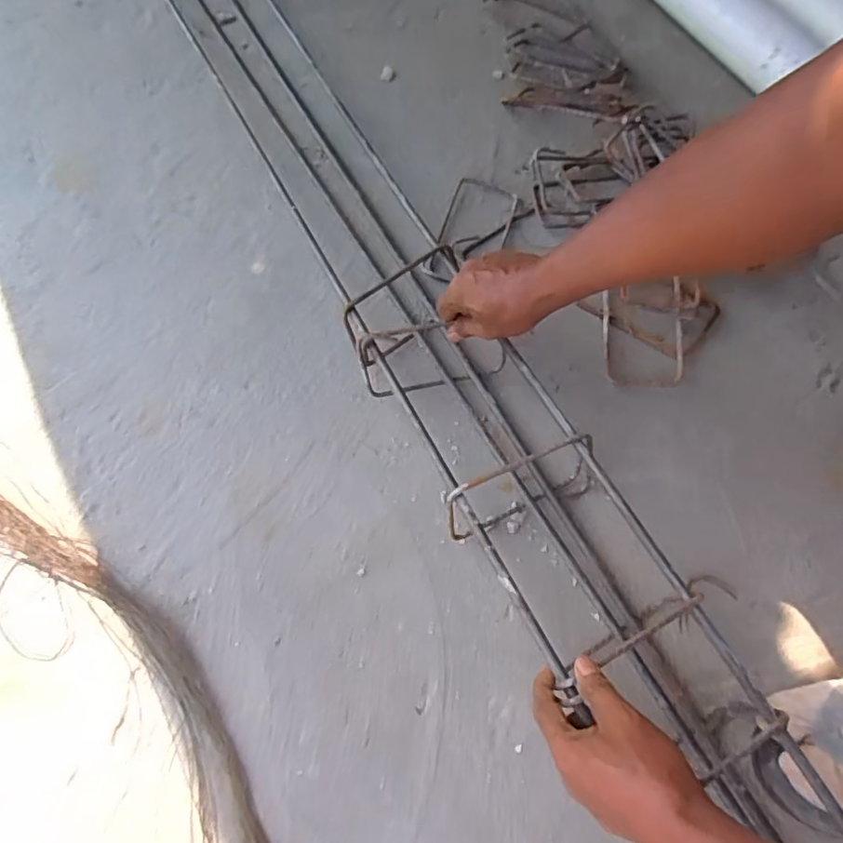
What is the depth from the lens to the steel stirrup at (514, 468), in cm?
53.1
